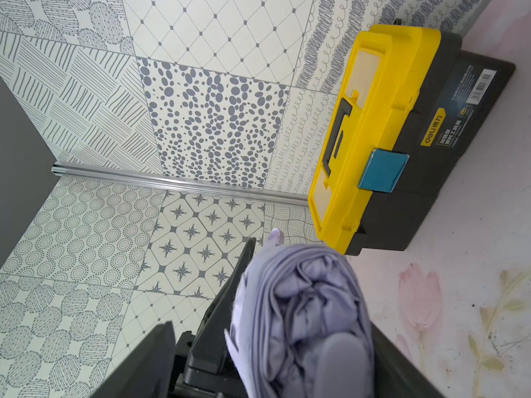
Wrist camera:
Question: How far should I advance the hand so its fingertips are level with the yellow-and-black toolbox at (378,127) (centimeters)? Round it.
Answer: Approx. 30 centimeters.

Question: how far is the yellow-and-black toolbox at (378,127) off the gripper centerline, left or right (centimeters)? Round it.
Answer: 17 centimeters right to line up with the yellow-and-black toolbox at (378,127).

